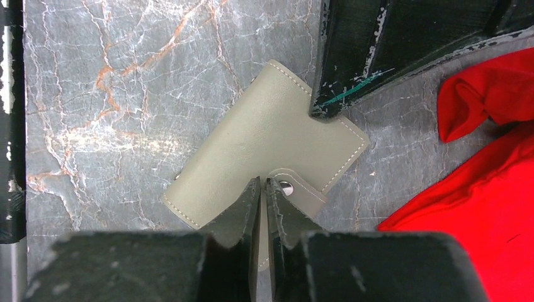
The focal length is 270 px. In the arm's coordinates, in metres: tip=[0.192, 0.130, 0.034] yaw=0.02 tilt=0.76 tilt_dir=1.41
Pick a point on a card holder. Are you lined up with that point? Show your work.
Card holder: at (267, 141)
Spot straight below the gripper: (255, 171)
Gap right in the picture: about 0.004 m
Gap up in the picture: about 0.022 m
Picture right, in the arm's axes = (cos(yaw), sin(yaw)) = (cos(0.02), sin(0.02)) = (1.000, 0.020)
Picture up, in the arm's axes = (-sin(yaw), cos(yaw)) = (-0.020, 1.000)
Move = gap right * picture right + gap up * picture up = 0.004 * (1.000, 0.020) + 0.022 * (-0.020, 1.000) = (0.004, 0.022) m
Goal = tip + move = (0.192, 0.130) + (0.004, 0.022) = (0.196, 0.152) m
Length of the move = sqrt(0.004^2 + 0.022^2) = 0.022 m
Lined up (within 0.02 m)? 0.022 >= 0.02, so no
